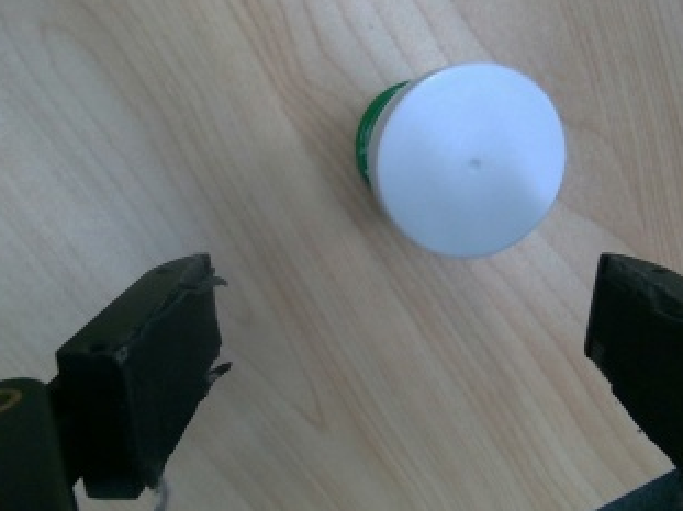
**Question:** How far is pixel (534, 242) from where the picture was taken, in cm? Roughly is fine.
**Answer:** 16 cm

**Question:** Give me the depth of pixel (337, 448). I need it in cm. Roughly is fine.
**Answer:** 18 cm

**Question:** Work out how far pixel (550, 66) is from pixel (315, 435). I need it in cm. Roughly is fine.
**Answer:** 15 cm

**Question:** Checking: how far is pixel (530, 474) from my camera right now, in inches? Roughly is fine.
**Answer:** 8 in

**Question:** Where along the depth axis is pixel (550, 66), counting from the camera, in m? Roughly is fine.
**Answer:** 0.15 m

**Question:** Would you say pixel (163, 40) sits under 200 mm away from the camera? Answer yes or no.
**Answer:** yes

